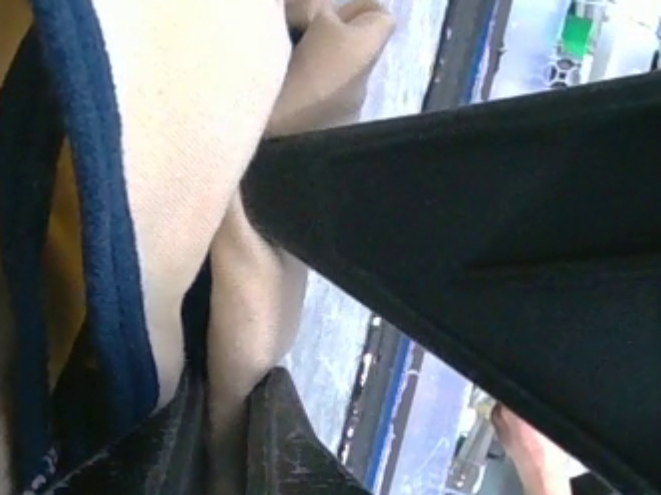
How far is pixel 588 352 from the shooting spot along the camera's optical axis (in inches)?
4.78

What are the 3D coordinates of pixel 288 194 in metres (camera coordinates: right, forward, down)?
(-0.006, 0.127, -0.008)

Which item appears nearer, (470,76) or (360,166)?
(360,166)

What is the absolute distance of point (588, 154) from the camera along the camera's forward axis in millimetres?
119

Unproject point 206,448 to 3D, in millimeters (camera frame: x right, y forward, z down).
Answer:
(-15, 100, 24)

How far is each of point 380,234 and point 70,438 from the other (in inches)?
2.05

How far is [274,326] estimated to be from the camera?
13.2cm

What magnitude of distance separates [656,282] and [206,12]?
6.9 cm

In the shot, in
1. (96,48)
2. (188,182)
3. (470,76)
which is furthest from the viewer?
(470,76)

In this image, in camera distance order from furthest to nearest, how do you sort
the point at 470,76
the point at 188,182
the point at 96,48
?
the point at 470,76 > the point at 188,182 > the point at 96,48

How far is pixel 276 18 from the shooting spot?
0.12 metres

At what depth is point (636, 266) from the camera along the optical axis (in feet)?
0.38

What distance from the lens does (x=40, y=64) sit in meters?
0.09

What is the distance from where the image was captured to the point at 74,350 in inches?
4.45

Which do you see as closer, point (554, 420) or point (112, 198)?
point (112, 198)

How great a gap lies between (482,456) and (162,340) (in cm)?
88.1

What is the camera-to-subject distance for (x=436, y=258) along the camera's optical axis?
124 millimetres

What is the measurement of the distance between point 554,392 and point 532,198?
0.03 m

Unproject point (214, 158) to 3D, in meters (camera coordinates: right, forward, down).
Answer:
(-0.016, 0.115, -0.012)

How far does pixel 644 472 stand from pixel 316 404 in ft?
0.51

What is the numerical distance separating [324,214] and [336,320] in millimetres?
141

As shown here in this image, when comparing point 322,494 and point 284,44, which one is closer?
point 322,494

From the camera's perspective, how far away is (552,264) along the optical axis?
0.393 feet
